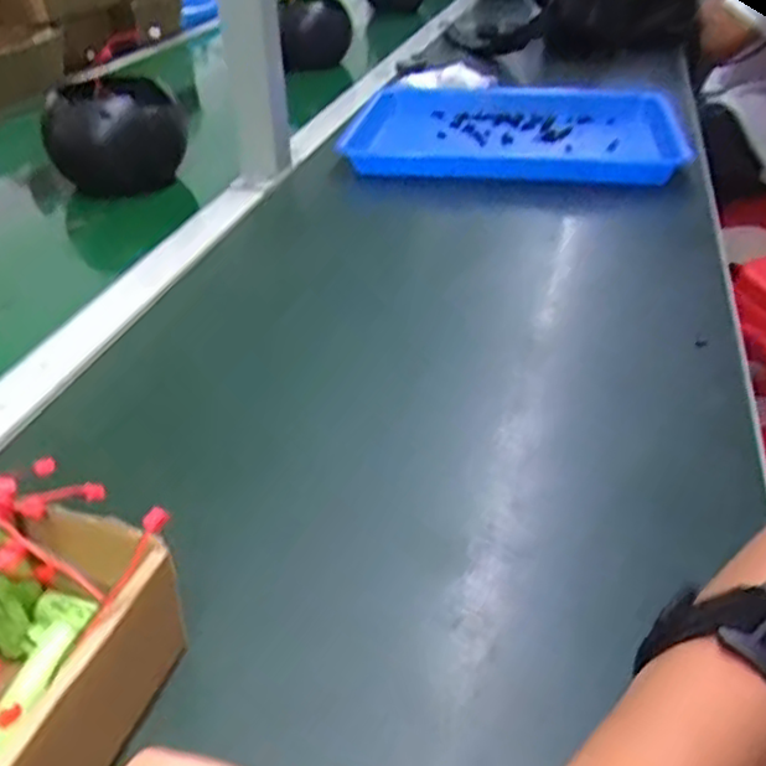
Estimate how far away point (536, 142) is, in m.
0.82
